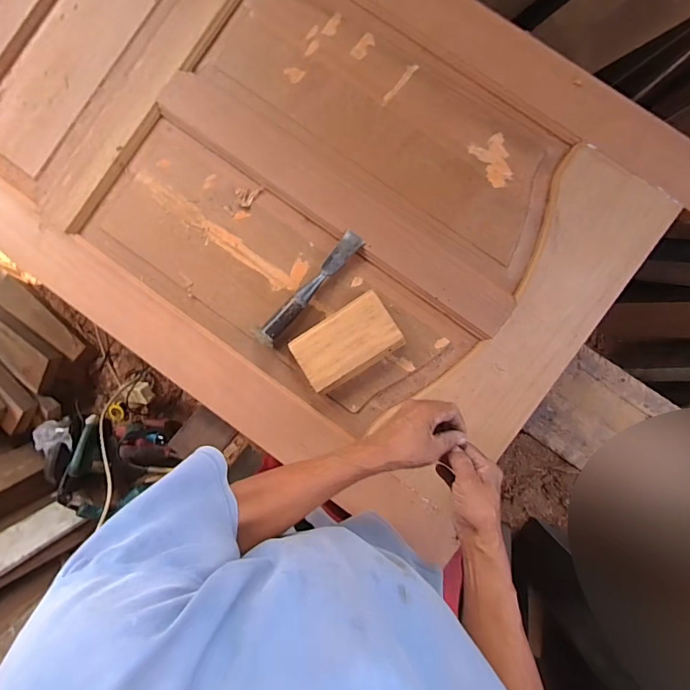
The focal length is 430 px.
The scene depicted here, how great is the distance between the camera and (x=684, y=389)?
115.1cm

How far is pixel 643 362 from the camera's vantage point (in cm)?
115.2

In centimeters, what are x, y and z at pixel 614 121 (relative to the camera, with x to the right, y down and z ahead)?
(44.0, -36.4, 70.8)

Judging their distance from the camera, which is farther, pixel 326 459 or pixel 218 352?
pixel 218 352

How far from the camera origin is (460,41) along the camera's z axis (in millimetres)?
743

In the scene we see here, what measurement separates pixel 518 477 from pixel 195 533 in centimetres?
121.6

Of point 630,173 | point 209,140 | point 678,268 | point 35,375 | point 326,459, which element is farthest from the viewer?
point 35,375

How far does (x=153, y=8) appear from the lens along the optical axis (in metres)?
0.765

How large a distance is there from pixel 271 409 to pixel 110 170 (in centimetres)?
51.4

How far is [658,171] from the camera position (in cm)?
69.6

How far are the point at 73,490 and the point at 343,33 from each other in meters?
1.400

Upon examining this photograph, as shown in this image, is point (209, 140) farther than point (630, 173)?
Yes

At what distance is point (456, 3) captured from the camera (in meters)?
0.726

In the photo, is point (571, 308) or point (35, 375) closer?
point (571, 308)

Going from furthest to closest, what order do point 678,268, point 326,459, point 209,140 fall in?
point 678,268, point 209,140, point 326,459

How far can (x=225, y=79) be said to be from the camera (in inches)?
30.16

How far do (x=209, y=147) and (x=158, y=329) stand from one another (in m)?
0.332

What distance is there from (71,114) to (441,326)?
75.6cm

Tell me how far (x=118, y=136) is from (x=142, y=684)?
83.2 cm

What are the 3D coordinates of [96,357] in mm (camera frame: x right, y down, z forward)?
(-832, 41, 1452)

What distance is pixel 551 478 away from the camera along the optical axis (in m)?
1.318

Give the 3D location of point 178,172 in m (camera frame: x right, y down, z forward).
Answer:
(-0.293, -0.304, 0.763)

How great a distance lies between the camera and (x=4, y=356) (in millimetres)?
1378
